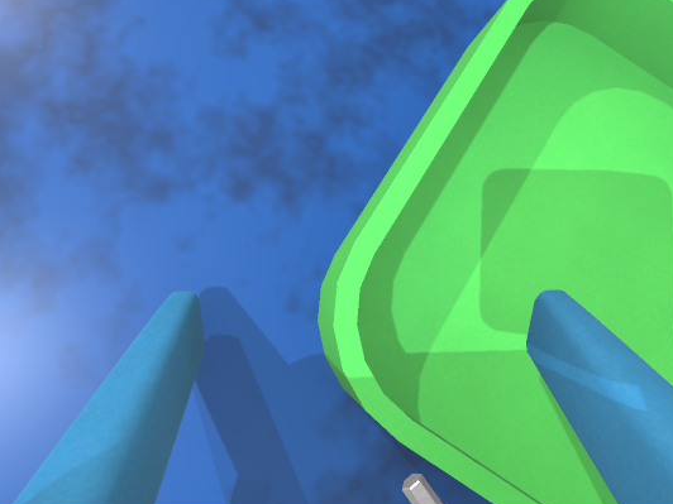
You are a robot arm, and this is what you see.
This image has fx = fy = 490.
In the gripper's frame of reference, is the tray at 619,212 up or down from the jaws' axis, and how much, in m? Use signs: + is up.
0.014

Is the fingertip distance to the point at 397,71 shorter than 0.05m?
No.

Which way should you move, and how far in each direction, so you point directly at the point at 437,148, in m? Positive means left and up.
[-0.014, 0.036]

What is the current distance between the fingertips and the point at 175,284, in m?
0.044

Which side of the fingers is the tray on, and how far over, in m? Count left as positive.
-0.066

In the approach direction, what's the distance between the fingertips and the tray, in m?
0.028

